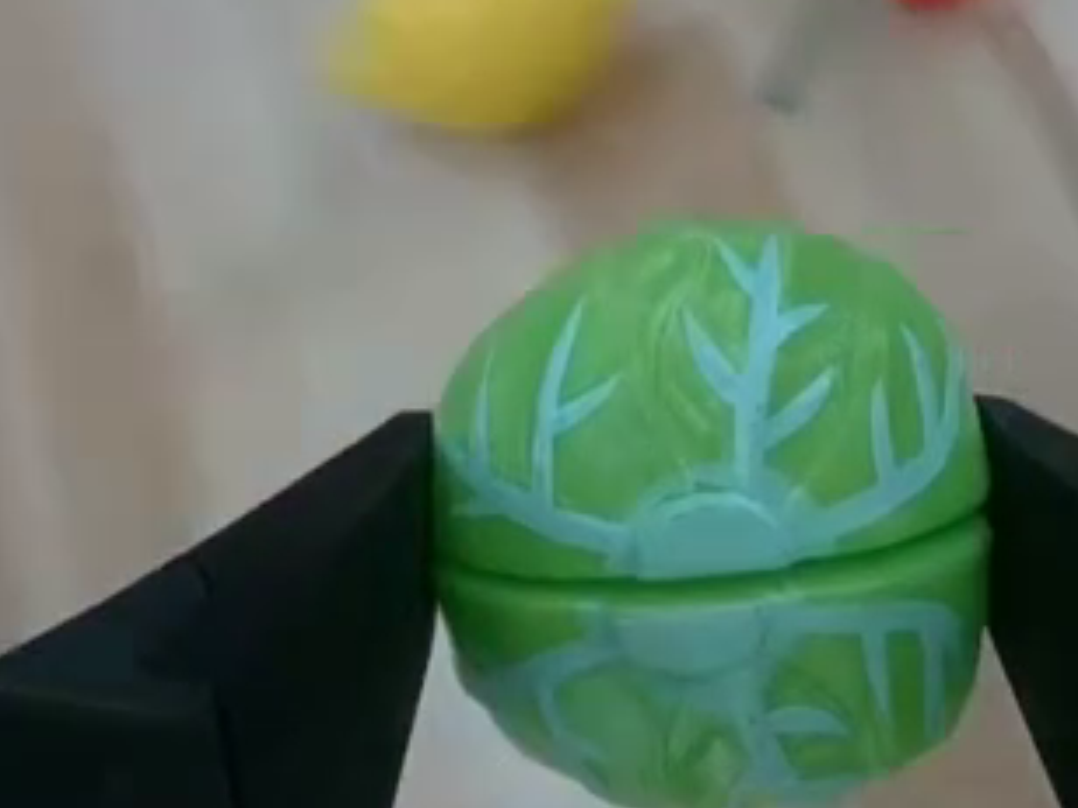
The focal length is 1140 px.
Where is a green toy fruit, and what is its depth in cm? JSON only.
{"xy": [708, 480], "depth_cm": 8.3}
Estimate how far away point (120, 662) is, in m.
0.060
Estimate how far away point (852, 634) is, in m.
0.083
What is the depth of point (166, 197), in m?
0.252
